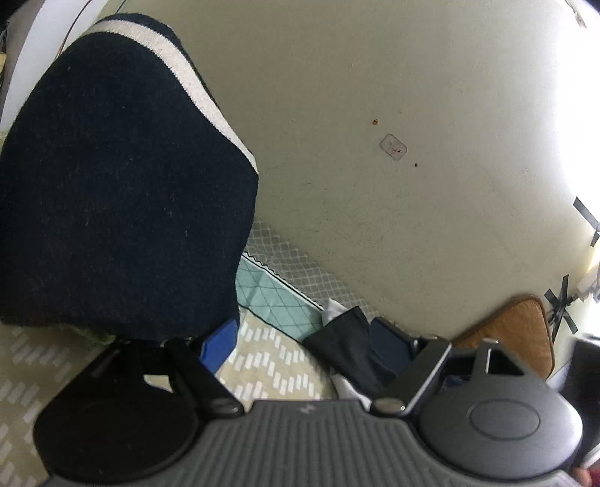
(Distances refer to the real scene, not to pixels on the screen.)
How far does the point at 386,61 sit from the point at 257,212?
26.1 cm

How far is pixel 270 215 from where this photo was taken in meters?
0.366

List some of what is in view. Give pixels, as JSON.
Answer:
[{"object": "dark cloth", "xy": [344, 345]}, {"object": "navy garment", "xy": [120, 195]}]

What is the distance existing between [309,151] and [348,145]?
49mm

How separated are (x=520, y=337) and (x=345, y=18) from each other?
597 mm

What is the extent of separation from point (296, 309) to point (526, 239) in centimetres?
38.4

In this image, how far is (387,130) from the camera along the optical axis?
312mm

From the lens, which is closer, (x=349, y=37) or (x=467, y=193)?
(x=349, y=37)

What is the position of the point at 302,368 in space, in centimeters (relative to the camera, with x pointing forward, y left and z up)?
(22.7, 0.4, -9.8)

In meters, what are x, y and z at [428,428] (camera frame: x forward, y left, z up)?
(0.051, -0.028, -0.040)

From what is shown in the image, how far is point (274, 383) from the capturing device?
0.194m

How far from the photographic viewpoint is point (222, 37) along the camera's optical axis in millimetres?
264

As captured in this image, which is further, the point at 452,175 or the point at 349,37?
the point at 452,175

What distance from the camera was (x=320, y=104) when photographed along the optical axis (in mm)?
304

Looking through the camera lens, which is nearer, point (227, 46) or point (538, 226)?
point (227, 46)

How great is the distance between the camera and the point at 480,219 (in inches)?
13.67

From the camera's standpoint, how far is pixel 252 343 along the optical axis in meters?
0.213

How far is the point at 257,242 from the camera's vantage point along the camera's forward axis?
34.4cm
